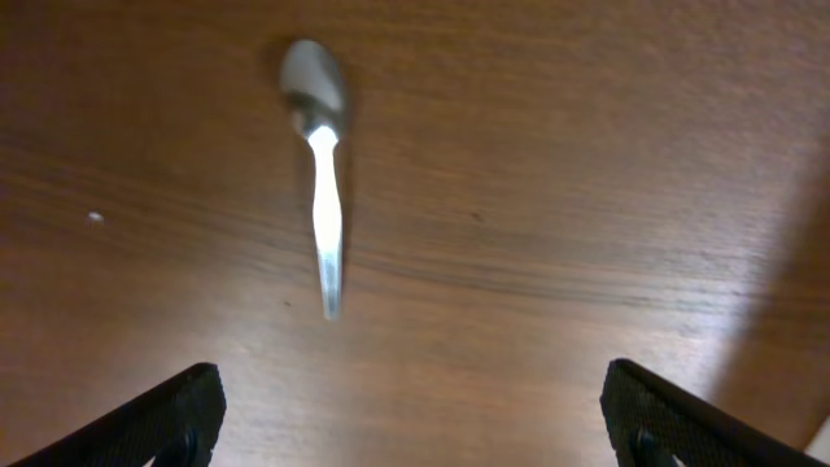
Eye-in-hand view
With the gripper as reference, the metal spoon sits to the left.
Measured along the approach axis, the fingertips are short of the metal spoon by 12 cm.
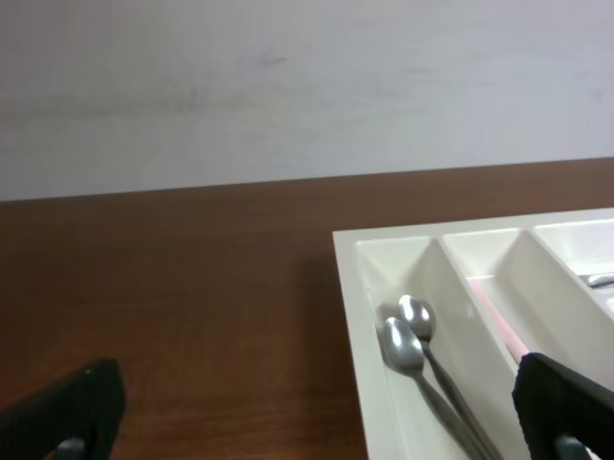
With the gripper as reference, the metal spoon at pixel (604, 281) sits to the right.
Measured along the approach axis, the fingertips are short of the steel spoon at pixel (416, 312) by 19 cm.
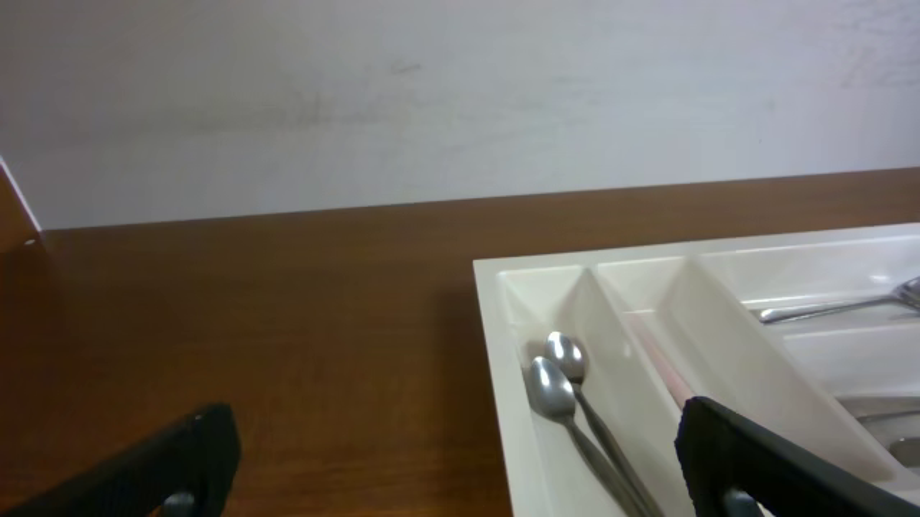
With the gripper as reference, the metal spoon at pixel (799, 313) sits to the right.
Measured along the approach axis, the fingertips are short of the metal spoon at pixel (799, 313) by 25 cm.
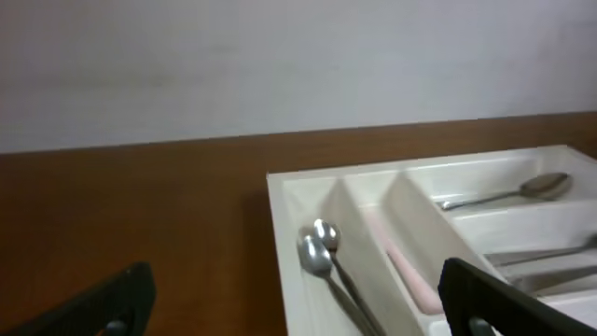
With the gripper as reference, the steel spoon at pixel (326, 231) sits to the right.
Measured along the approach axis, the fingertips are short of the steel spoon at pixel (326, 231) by 20 cm.
